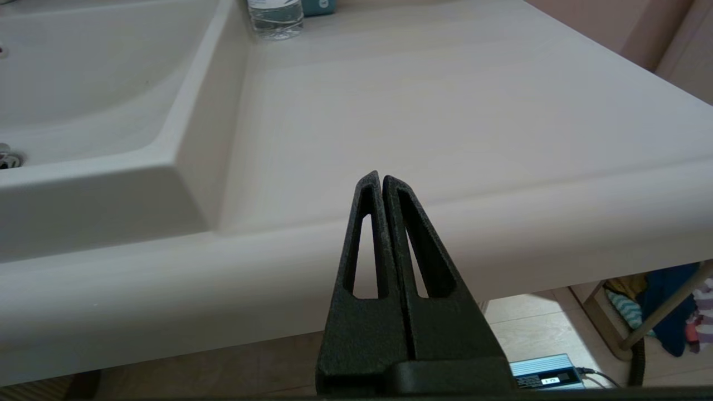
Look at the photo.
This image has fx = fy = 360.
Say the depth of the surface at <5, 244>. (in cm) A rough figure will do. approximately 20 cm
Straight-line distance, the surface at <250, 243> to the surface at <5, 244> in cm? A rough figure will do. approximately 14 cm
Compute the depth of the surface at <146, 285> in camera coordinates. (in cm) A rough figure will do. approximately 19 cm
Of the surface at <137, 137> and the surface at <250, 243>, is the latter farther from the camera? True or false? false
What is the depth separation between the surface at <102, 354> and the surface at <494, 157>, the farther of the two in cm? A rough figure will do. approximately 5 cm
